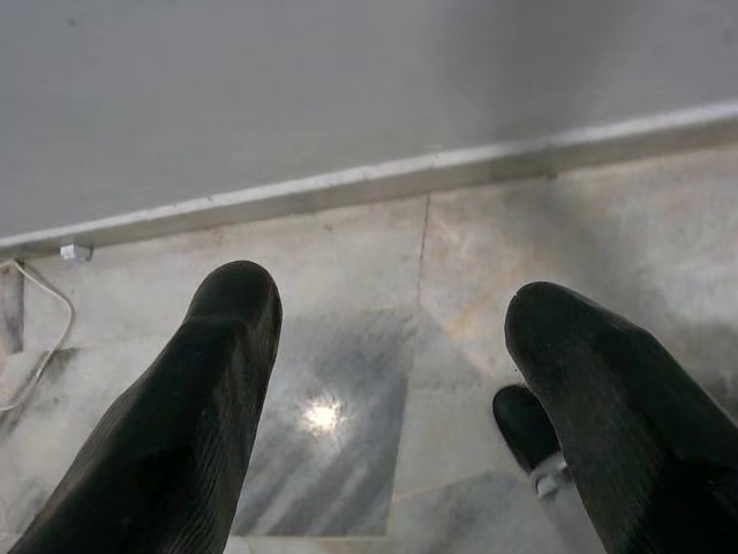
delta depth the spot at pixel column 60, row 221 vs the white skirting at column 381, row 178 in inches? approximately 4.4 inches
Which object has the greater depth, the spot at pixel column 24, row 278 or the spot at pixel column 396, row 336? the spot at pixel column 24, row 278
How far off is the spot at pixel column 268, row 68 from whoever took this picture in inches? approximately 17.6 inches
How much farther from the viewer is the spot at pixel column 444, row 232 than the spot at pixel column 656, row 347 in inches? approximately 24.9 inches
Estimate the distance from the camera to the spot at pixel column 280, row 181. (in inches) approximately 27.1 inches
What distance is there between the white skirting at column 381, row 178 and the spot at pixel column 24, row 278 in inches? approximately 30.0 inches
